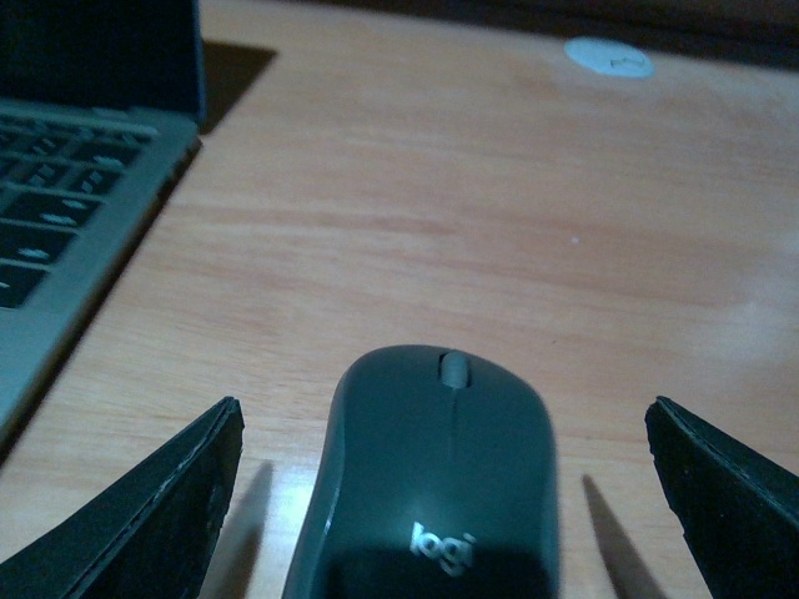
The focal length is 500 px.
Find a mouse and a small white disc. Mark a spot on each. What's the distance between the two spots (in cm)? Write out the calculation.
Mouse: pixel (432, 487), depth ~ 9.6 cm
Small white disc: pixel (608, 58), depth ~ 40.2 cm
Offset across the image ~ 28.9 cm
Depth offset = 40.2 - 9.6 = 30.6 cm
Distance = sqrt(offset across the image**2 + depth offset**2) = sqrt(28.9**2 + 30.6**2) = 42.1 cm
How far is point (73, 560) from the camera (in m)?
0.06
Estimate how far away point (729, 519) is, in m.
0.08
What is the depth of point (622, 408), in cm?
15.9
